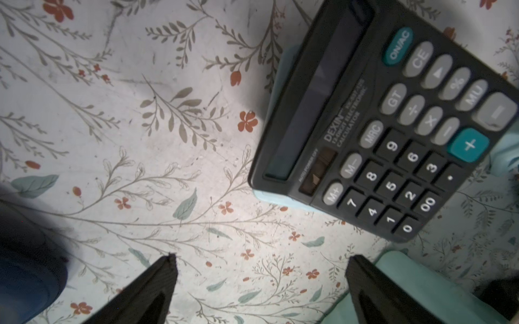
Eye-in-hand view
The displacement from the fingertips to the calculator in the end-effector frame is 8.0 centimetres to the right, 6.1 centimetres up and 4.8 centimetres forward.
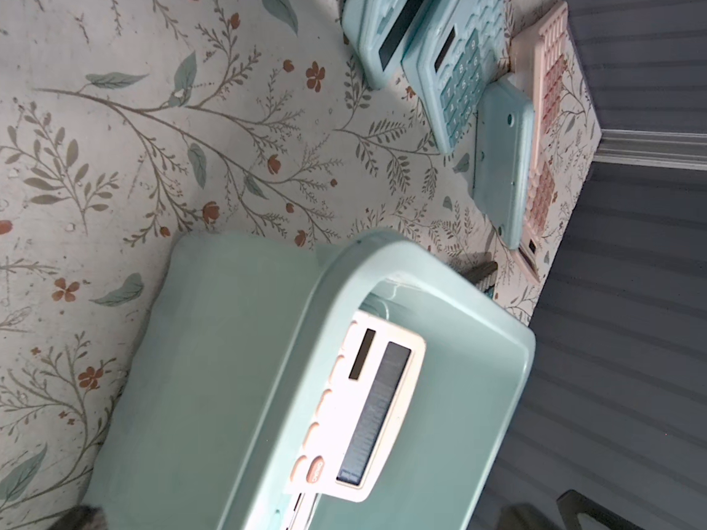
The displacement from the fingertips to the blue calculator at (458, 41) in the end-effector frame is 12.3 centimetres to the right, 10.4 centimetres up and 29.5 centimetres forward.
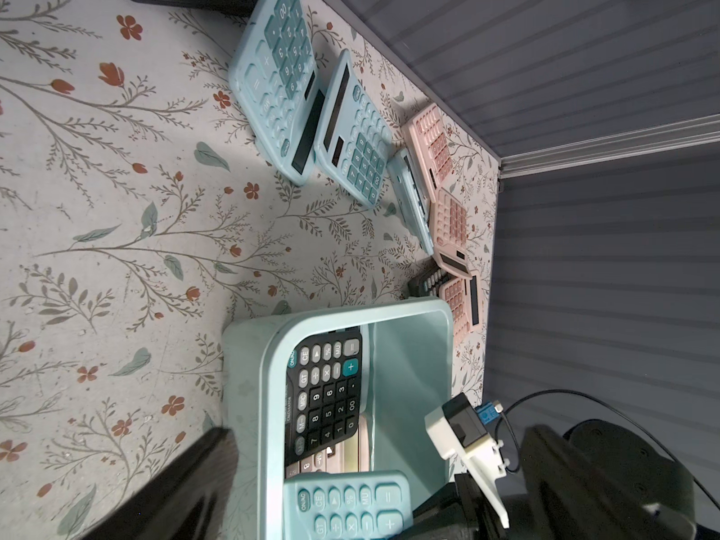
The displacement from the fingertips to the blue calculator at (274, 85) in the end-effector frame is 8.5 centimetres to the left, 10.3 centimetres up and 23.7 centimetres forward.
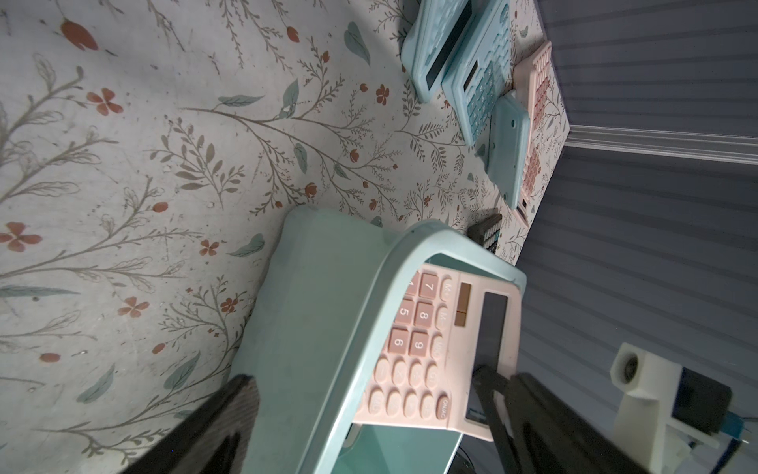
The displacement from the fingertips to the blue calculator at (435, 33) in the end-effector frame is 4.5 centimetres to the right, 12.7 centimetres up and 19.2 centimetres forward.
